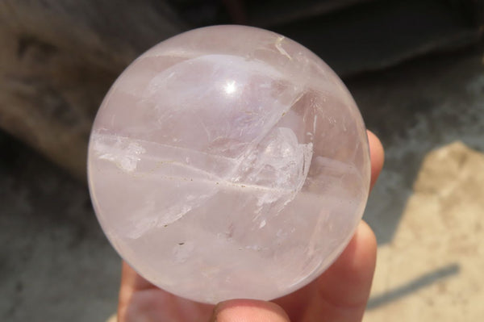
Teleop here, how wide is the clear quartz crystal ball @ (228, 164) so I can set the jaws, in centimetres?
7.0 cm

